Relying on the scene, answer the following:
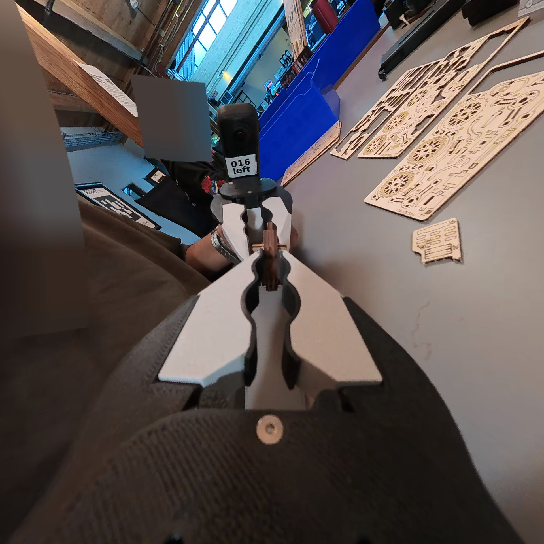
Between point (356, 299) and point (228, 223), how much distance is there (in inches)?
5.60

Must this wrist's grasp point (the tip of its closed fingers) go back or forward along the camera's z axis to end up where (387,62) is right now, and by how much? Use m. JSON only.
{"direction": "forward", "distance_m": 0.280}

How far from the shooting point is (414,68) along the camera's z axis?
35.8 cm

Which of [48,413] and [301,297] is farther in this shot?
[48,413]

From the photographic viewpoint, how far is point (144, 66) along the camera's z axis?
4.606 metres

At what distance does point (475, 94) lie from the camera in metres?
0.218

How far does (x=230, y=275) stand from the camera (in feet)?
0.352

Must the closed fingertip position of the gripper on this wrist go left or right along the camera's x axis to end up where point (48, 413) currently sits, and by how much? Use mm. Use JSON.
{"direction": "left", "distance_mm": 176}

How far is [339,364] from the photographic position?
2.67 inches

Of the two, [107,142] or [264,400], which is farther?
[107,142]

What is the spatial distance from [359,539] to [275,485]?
0.59 inches

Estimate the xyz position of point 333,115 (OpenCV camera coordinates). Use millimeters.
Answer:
(134, -339, 493)

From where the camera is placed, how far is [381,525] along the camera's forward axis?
0.038m

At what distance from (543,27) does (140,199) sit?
1.430 m

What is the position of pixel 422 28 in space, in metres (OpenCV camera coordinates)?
(0.257, -0.416, 0.389)

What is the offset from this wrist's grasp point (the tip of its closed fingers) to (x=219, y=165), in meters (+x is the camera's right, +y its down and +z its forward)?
(-0.279, -0.553, 1.065)

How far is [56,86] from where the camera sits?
3.446m

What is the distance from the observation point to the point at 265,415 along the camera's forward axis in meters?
0.053

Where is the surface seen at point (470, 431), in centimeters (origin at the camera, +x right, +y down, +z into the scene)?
(8.8, 7.1, 10.1)

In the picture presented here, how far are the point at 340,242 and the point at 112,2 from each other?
5791mm

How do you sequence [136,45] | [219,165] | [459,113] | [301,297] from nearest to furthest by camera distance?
[301,297] < [459,113] < [219,165] < [136,45]

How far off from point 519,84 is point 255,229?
267mm

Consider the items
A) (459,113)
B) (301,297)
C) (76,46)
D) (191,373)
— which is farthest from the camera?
(76,46)

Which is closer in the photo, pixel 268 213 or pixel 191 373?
pixel 191 373

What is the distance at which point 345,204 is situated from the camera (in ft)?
0.954

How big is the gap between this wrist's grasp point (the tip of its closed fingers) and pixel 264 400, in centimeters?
14.0

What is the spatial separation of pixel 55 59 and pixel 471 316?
2.478m
